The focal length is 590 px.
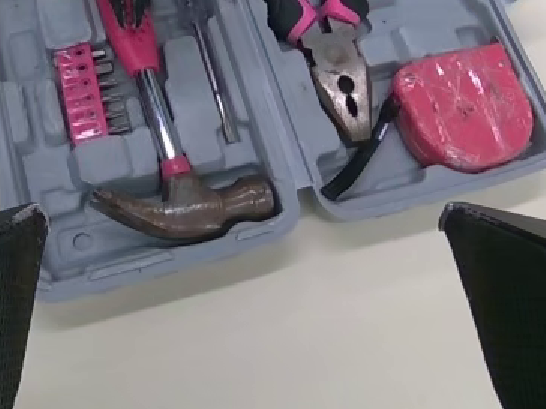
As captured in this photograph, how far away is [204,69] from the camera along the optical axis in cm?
26.0

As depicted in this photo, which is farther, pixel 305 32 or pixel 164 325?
pixel 305 32

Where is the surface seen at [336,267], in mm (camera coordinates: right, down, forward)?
(26, 27, 259)

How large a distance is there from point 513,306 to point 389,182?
0.18 m

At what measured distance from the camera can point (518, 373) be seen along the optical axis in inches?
3.39

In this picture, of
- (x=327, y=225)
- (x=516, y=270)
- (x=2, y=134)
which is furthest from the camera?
(x=327, y=225)

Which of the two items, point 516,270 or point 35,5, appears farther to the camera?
point 35,5

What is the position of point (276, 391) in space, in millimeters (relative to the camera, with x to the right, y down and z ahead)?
(1, 75, 241)

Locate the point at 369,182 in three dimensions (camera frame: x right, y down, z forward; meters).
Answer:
(0.042, -0.010, 0.265)

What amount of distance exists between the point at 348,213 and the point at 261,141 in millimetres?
47

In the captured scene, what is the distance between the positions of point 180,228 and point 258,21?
0.343ft

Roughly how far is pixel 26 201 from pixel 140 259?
0.177ft

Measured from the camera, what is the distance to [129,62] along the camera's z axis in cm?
25.2

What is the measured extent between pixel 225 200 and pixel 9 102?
103 millimetres

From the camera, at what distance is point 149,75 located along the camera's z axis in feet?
0.83

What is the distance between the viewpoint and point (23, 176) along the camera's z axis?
0.24m

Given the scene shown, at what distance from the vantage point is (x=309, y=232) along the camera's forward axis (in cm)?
26.0

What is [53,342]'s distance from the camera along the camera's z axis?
23.0 centimetres

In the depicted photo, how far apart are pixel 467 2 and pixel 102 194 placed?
0.664 feet

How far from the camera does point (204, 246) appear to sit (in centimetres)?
23.4

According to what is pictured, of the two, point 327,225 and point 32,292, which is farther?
point 327,225

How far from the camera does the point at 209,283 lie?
9.69 inches

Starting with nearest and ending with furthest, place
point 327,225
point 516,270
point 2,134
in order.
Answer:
point 516,270 → point 2,134 → point 327,225
